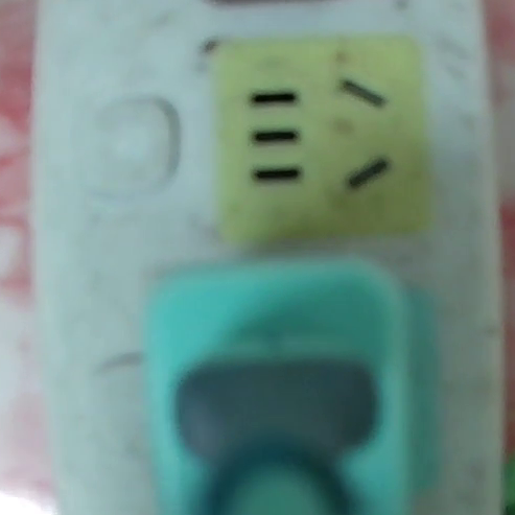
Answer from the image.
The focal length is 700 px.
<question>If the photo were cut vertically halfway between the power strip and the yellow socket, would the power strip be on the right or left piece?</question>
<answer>Left.</answer>
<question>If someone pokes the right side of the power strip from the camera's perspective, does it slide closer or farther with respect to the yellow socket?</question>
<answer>Farther.</answer>
